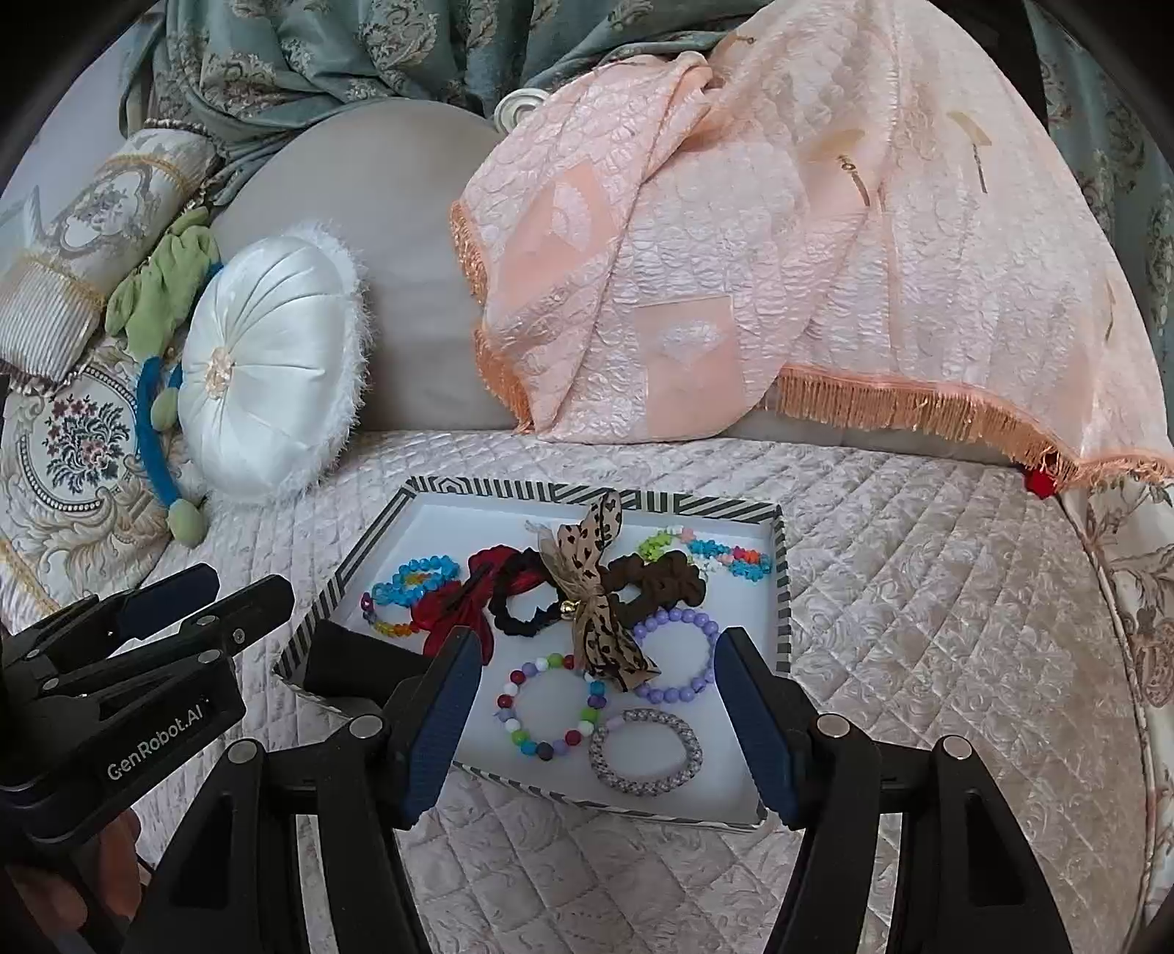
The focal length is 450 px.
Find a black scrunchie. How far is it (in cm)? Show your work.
Pixel: (523, 561)
Edge pixels: (501, 565), (541, 629)
Size in the image = √((541 − 501)² + (629 − 565)²) = 75 px
Actual size ≈ 5.5 cm
Distance = focal length × actual size ÷ size in the image = 450 × 5.5 ÷ 75 = 33.0 cm
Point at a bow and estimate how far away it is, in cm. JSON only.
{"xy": [605, 647], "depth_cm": 26.9}
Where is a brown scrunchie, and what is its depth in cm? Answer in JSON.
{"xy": [670, 581], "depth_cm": 30.5}
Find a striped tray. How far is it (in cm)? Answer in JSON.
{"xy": [458, 518], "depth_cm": 40.4}
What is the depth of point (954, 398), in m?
0.320
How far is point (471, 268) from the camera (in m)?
0.433
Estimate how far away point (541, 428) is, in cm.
49.5
